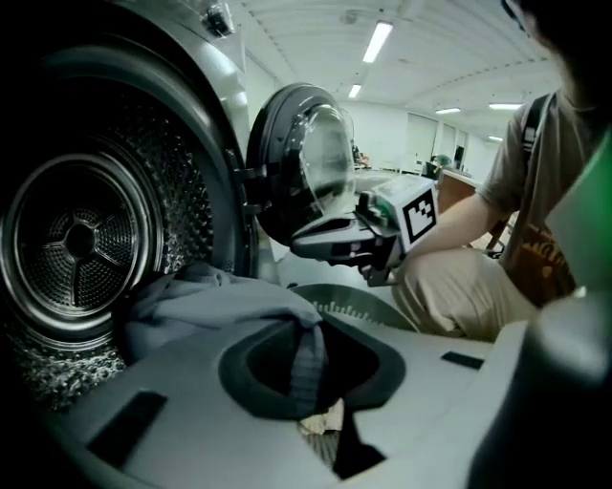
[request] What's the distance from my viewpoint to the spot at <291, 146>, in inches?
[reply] roughly 9.5 inches
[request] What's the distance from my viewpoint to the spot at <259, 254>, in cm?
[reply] roughly 34.5 centimeters
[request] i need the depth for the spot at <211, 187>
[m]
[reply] roughly 0.230 meters
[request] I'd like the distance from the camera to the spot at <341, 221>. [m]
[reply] roughly 0.176 meters
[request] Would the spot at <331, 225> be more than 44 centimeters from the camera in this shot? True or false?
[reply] false
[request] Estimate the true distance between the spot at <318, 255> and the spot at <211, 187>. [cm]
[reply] roughly 23.4 centimeters
